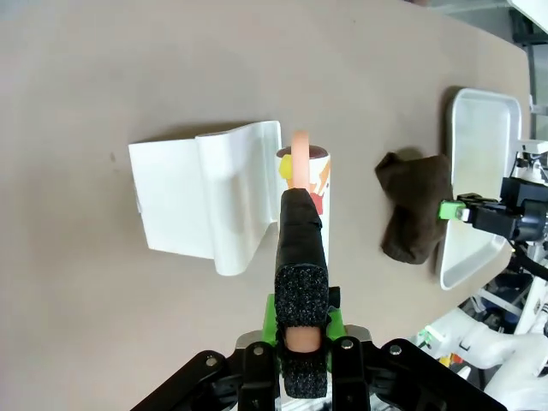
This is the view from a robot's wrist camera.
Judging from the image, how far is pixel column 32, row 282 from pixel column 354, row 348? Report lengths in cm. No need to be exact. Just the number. 31
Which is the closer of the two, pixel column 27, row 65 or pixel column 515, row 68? pixel column 27, row 65
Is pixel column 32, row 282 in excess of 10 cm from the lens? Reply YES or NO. YES
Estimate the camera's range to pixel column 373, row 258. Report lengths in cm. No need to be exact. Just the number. 43
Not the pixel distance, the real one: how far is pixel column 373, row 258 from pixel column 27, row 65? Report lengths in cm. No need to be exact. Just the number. 48
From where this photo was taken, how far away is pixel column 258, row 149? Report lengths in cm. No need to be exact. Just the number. 28
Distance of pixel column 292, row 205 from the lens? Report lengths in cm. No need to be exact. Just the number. 16
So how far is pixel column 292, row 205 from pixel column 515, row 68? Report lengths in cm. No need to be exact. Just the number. 73
